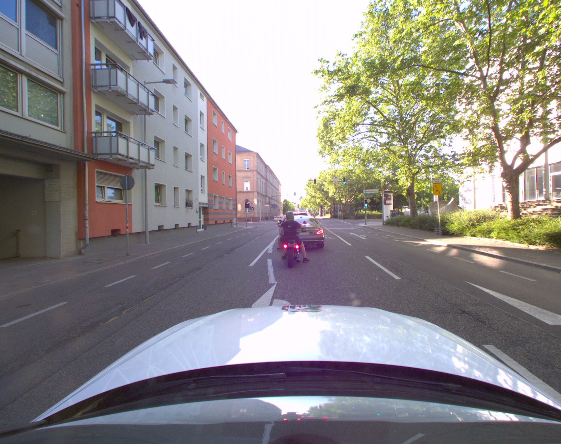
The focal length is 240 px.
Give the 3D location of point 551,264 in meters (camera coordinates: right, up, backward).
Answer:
(7.55, -1.16, -6.32)

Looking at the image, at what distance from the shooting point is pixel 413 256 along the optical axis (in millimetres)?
8286

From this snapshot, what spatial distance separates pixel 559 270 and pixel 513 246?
366cm

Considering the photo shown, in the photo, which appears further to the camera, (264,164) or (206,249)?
(264,164)

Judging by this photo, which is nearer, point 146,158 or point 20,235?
point 20,235

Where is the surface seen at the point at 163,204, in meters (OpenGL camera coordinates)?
(-7.29, 1.11, -15.94)

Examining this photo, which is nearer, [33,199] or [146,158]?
[33,199]

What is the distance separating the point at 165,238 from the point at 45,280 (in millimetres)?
9399

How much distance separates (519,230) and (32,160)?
59.5 ft

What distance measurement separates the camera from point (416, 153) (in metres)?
19.8

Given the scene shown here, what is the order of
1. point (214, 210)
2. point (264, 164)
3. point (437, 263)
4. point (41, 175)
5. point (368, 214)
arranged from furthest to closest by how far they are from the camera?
1. point (264, 164)
2. point (368, 214)
3. point (214, 210)
4. point (41, 175)
5. point (437, 263)

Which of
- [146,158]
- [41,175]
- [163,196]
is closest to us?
[41,175]

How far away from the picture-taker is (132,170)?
12.9 meters

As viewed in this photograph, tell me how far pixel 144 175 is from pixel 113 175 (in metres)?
1.73

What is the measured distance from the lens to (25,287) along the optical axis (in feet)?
20.6

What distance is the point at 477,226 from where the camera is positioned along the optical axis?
12.0 metres

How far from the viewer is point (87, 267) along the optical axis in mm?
8262

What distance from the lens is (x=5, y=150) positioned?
25.5ft

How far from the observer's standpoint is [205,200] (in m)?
22.3

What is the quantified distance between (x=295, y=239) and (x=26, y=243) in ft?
33.1

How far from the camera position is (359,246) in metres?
10.7

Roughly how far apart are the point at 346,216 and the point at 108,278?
5107cm

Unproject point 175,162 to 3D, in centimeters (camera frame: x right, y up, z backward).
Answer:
(-719, 410, -1745)
